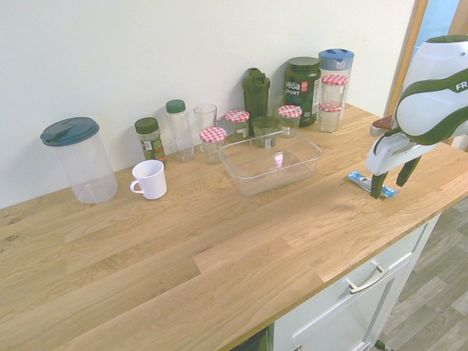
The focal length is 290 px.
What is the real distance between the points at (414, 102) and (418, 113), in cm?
1.9
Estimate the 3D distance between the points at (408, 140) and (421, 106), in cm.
17.4
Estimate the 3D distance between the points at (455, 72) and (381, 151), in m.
0.17
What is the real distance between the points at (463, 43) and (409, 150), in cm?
21.5
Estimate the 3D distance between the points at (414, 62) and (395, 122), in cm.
11.6
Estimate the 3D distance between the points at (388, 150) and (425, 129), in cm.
13.7
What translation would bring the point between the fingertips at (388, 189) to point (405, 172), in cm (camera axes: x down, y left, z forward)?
-4.3, -3.4, -1.2
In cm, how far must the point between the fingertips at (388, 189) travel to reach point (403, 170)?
5.8
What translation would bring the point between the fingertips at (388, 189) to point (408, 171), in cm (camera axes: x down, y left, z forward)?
-4.5, -3.6, -2.0
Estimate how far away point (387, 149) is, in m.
0.56
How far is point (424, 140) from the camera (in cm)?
44.4
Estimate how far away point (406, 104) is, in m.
0.45
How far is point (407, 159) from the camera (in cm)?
62.2
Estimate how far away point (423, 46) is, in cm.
49.6
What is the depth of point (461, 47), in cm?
45.7
